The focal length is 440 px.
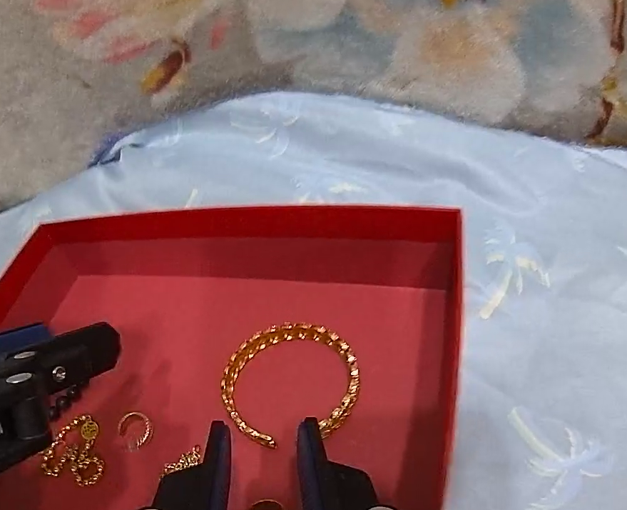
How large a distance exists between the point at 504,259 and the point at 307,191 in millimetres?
112

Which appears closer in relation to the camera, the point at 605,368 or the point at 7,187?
the point at 605,368

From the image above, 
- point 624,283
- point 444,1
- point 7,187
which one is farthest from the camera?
point 7,187

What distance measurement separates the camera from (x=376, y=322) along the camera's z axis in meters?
0.195

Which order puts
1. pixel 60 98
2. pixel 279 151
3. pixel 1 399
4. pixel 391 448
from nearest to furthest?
pixel 1 399
pixel 391 448
pixel 279 151
pixel 60 98

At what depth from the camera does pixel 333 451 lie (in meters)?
0.157

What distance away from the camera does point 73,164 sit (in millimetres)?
354

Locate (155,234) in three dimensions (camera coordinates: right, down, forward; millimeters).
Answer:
(-83, -12, 223)

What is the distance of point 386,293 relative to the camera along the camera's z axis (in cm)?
20.4

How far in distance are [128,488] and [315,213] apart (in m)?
0.144

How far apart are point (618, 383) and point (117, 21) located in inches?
13.50

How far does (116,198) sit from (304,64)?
0.161m

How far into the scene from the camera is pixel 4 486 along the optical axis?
0.164m

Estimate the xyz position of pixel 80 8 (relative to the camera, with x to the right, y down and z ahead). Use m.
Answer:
(-0.146, -0.172, 0.233)

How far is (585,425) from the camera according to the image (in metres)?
0.148

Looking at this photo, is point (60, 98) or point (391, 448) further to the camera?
point (60, 98)

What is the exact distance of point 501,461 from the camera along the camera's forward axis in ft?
0.488

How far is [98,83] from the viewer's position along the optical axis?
0.939 feet

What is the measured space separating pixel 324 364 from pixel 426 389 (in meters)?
0.045

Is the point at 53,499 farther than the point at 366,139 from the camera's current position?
No

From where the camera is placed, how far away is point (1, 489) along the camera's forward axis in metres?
0.163

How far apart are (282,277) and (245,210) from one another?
0.140 feet

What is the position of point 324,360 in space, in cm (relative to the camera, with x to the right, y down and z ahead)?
(0.5, 4.5, 18.6)
